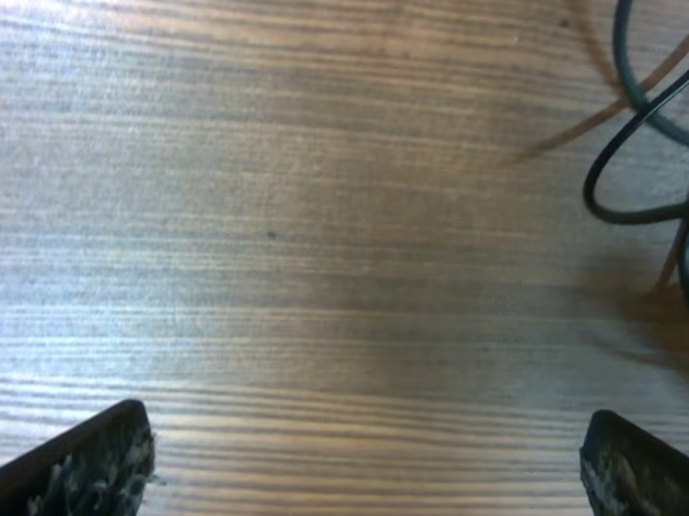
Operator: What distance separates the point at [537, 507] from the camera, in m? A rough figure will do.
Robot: 0.24 m
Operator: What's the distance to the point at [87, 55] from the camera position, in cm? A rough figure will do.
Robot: 15 cm
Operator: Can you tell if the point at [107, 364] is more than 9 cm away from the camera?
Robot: yep
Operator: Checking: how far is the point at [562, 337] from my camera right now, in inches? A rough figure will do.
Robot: 8 in
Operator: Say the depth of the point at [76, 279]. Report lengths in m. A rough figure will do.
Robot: 0.18 m
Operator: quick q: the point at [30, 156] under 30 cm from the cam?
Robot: yep
